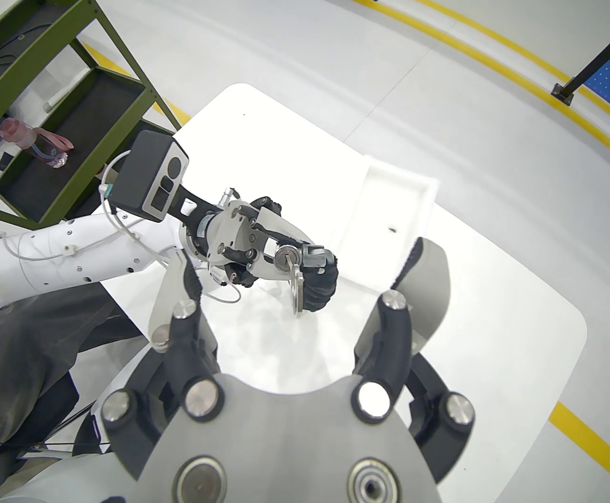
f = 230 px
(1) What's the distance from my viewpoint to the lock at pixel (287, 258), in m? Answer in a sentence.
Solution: From the viewpoint of this photo, the lock at pixel (287, 258) is 0.19m away.
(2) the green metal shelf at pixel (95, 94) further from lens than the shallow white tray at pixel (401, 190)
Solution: Yep.
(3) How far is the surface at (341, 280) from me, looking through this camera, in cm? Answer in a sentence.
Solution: From the viewpoint of this photo, the surface at (341, 280) is 45cm away.
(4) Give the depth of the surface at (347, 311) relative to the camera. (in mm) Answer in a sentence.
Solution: The surface at (347, 311) lies at roughly 436mm from the camera.
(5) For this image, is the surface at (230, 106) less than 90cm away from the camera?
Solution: Yep.
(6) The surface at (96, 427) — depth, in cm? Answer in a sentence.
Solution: The depth of the surface at (96, 427) is 64cm.
